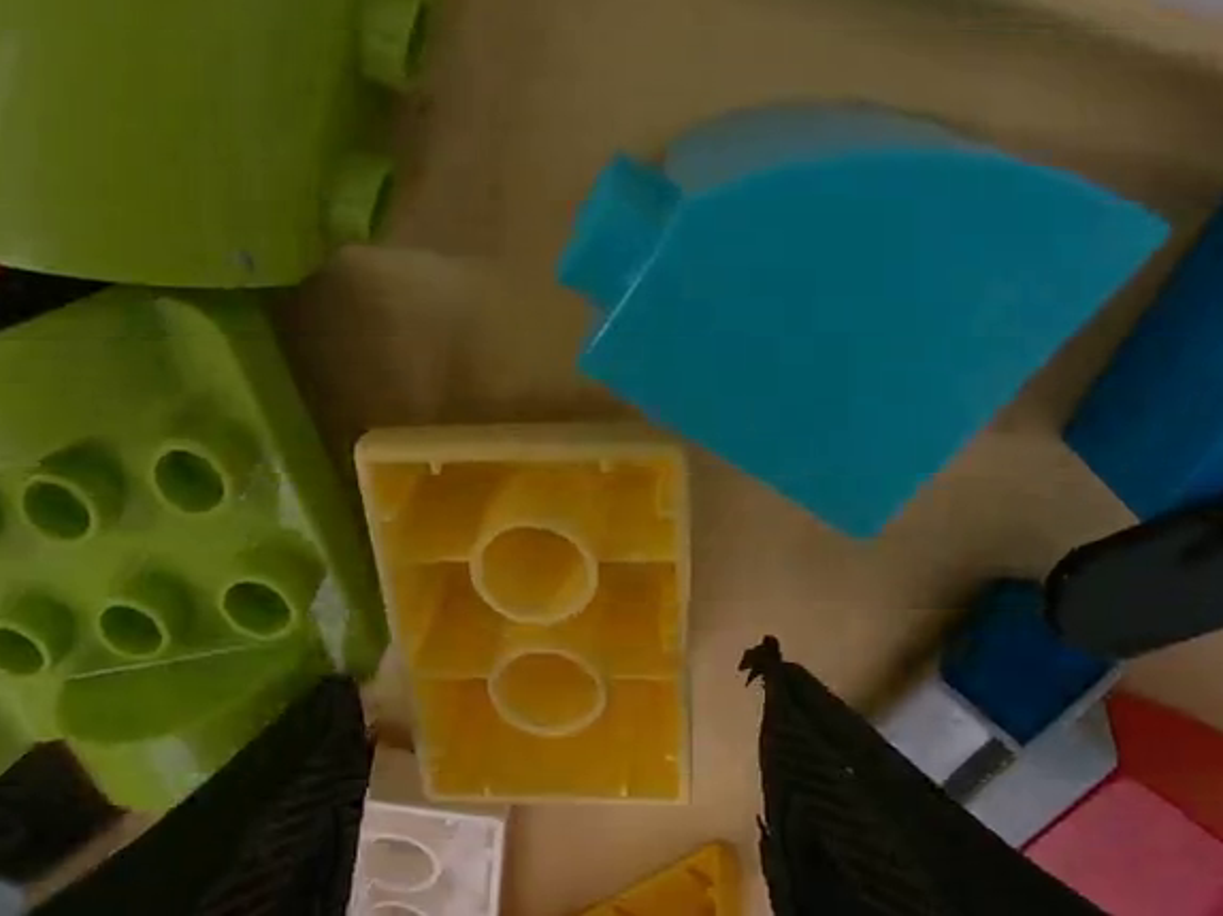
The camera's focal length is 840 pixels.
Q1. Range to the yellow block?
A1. About 9.5cm

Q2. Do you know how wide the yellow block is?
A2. About 3.1cm

